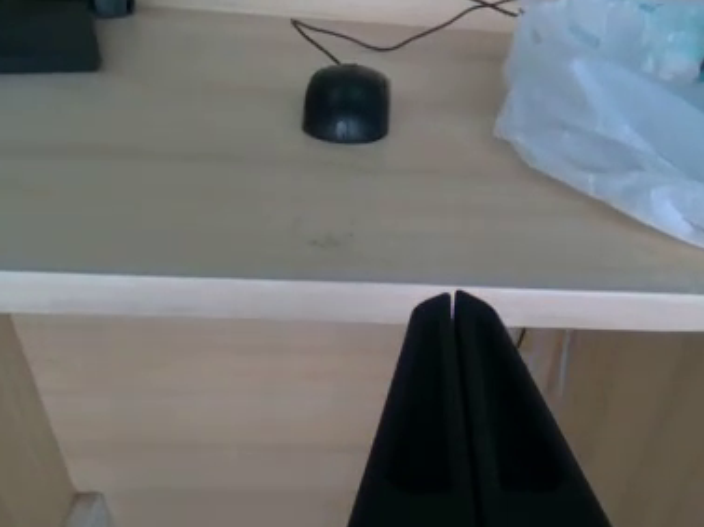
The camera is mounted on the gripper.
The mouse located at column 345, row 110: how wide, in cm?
5.0 centimeters
